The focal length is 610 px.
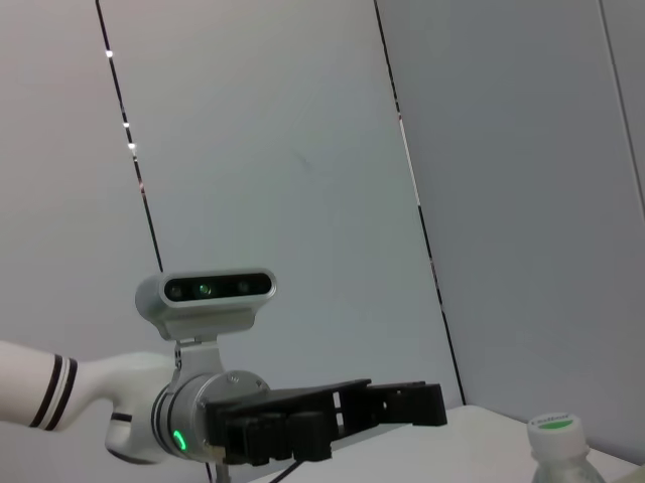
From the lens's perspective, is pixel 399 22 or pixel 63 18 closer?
pixel 63 18

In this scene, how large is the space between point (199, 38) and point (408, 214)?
40.1 cm

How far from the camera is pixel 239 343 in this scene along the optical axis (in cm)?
86.3

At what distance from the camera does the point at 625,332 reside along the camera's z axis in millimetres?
644

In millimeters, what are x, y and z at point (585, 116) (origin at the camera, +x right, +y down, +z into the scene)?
(261, -130, 629)

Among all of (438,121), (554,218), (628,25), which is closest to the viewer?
(628,25)

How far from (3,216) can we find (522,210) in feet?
2.108

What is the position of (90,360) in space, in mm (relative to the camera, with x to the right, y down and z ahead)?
(-311, 154, 800)

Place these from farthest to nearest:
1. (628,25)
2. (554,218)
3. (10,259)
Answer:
(10,259)
(554,218)
(628,25)

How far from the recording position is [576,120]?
63.9 cm

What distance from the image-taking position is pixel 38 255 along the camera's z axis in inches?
30.82

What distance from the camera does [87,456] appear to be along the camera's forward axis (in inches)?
31.67

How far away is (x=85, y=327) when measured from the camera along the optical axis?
0.799 meters

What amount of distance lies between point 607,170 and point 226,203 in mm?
490

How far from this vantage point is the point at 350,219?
3.024 ft

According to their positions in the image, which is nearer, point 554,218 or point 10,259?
point 554,218

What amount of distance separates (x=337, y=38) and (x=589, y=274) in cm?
50.4

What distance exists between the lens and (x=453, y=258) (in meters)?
0.906

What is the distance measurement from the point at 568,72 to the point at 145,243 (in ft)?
1.832

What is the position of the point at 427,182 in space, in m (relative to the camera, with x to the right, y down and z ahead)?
(0.149, -0.091, 0.924)

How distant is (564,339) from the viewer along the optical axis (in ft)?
2.391

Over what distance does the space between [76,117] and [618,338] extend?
706mm

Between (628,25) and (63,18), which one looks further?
(63,18)
